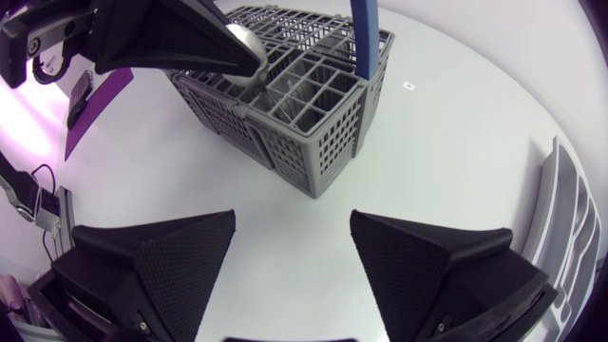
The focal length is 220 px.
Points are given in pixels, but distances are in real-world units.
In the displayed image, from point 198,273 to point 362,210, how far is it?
0.179 m

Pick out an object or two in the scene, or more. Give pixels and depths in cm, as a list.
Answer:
- spoon (246,42): 9.9 cm

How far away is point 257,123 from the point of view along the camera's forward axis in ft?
0.489

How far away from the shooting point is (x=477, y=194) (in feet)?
0.630

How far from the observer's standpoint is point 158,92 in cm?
37.6

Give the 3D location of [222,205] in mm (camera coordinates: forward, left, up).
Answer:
(237, 84, -53)

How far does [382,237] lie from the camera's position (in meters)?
0.073

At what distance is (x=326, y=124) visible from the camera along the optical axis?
12.3 cm

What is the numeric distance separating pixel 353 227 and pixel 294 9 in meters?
0.231

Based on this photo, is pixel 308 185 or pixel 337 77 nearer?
pixel 337 77

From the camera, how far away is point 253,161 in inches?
10.19

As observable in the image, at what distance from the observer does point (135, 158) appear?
29.9 cm

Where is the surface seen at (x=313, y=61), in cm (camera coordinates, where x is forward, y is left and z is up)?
(14.8, -1.3, 7.3)

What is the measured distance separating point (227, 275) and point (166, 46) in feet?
0.700

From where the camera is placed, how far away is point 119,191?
0.272 m

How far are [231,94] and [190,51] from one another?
0.065m

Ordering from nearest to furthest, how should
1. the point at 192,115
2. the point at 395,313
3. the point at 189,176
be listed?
the point at 395,313 → the point at 189,176 → the point at 192,115

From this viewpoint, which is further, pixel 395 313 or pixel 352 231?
pixel 352 231
